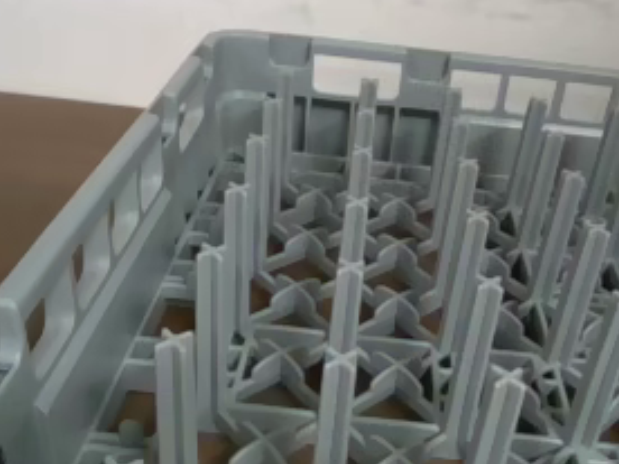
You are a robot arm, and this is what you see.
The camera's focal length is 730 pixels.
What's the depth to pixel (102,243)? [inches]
around 12.2 in
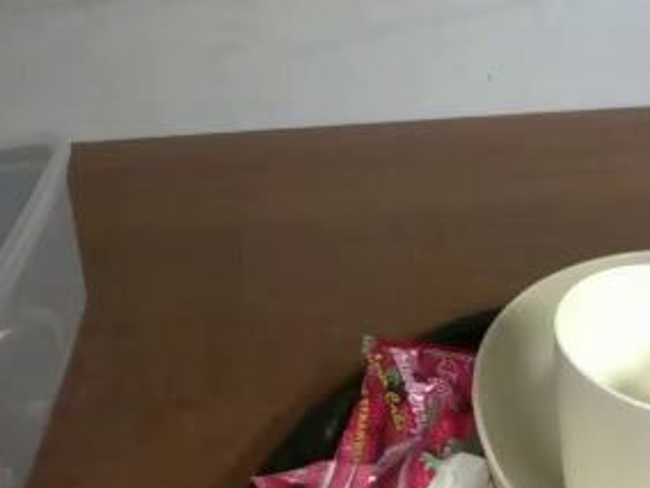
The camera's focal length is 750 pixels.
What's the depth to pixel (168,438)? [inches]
around 13.3 in
